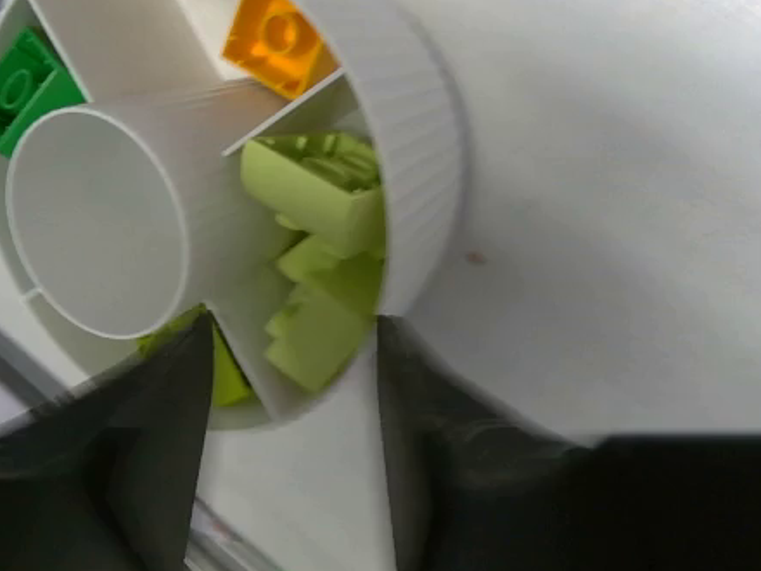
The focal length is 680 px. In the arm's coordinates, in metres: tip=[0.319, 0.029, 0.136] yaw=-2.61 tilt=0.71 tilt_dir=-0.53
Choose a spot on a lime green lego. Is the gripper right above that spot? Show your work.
Lime green lego: pixel (320, 179)
Where the gripper would land: (356, 278)
Offset right in the image ≈ -0.004 m
Offset up in the image ≈ 0.029 m
Image right, in the arm's axes = (cos(yaw), sin(yaw)) = (cos(-2.61), sin(-2.61)) = (-0.862, -0.507)
Image up, in the arm's axes = (-sin(yaw), cos(yaw)) = (0.507, -0.862)
Move = offset right · image right + offset up · image up = -0.004 · (-0.862, -0.507) + 0.029 · (0.507, -0.862) = (0.018, -0.023) m
Goal = tip + move = (0.319, 0.029) + (0.018, -0.023) = (0.337, 0.006) m
Distance to move = √(0.018² + (-0.023)²) = 0.029 m
Lined up (within 0.02 m)? 0.029 ≥ 0.02, so no
